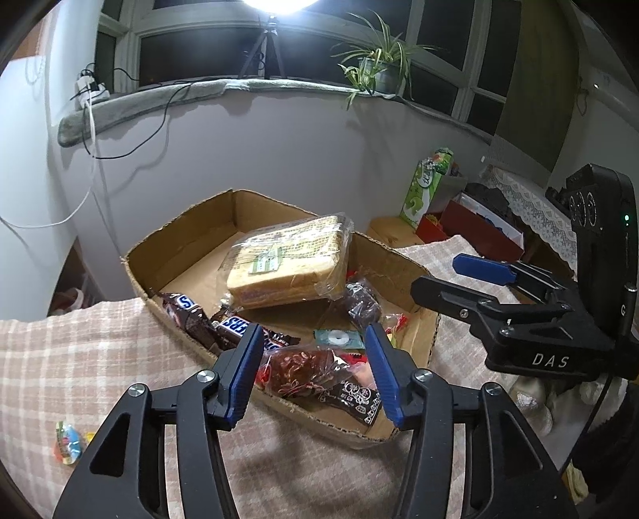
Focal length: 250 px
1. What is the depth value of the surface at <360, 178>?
0.738 metres
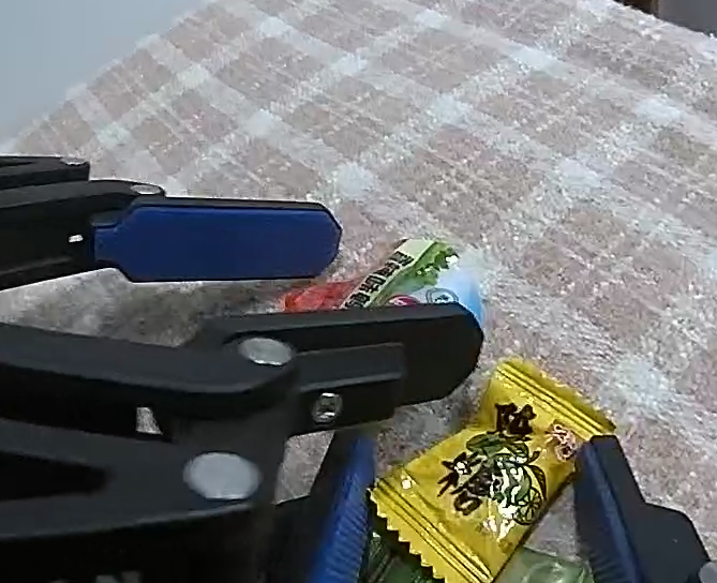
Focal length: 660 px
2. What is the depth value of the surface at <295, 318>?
0.103 metres
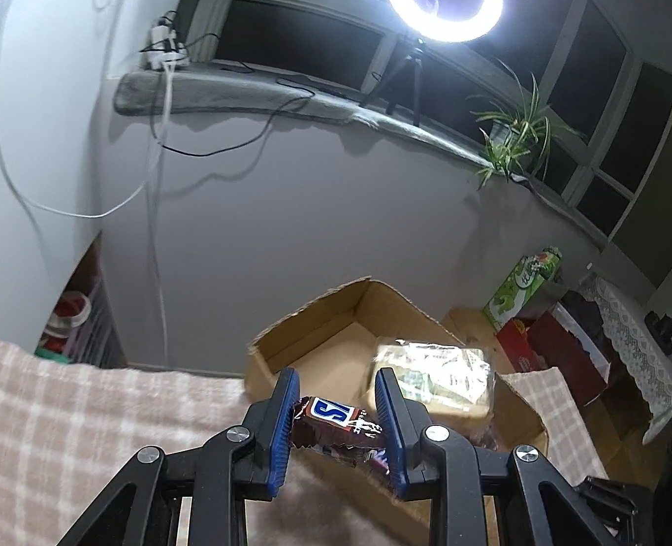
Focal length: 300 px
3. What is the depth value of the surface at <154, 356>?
0.771 metres
